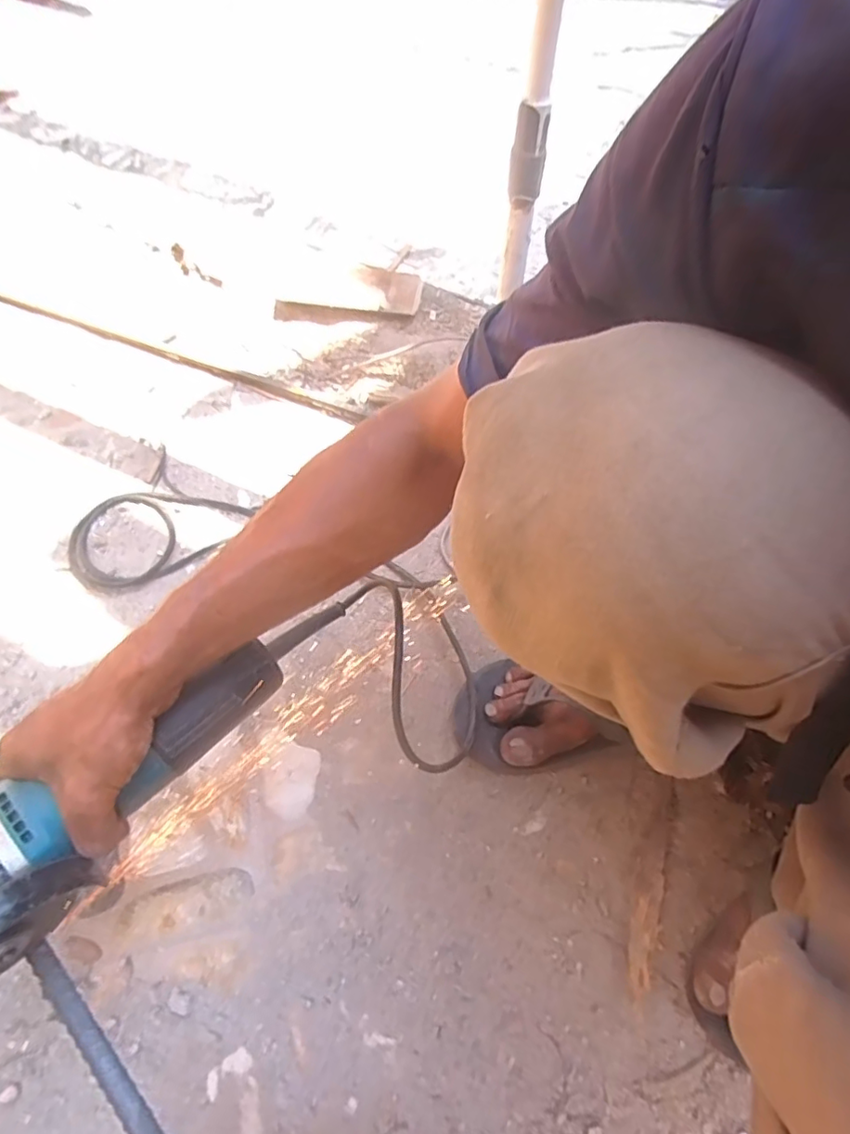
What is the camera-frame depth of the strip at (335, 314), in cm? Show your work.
Edges: (273, 308), (407, 321)
Physical span across the line of sight ≈ 19.0 cm
Span in pixels = √((407 - 273)² + (321 - 308)²) = 135 px
Focal length ≈ 560 px
Distance = focal length · physical span / span in pixels = 560 · 19.0 / 135 = 78.8 cm
